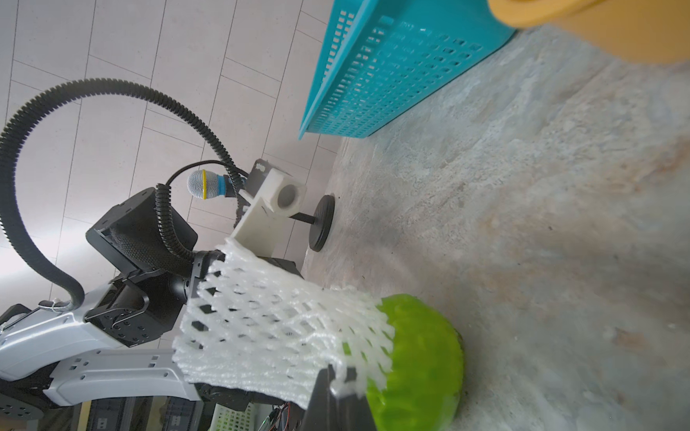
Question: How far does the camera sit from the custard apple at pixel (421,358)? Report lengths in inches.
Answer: 4.9 in

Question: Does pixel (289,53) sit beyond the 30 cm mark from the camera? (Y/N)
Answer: Y

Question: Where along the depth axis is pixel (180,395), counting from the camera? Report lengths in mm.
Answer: 365 mm

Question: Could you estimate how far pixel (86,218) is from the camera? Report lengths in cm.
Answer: 60.0 cm

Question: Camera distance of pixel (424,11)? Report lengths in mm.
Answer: 164 mm

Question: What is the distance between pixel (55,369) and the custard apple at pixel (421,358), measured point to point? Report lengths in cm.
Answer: 49.6 cm

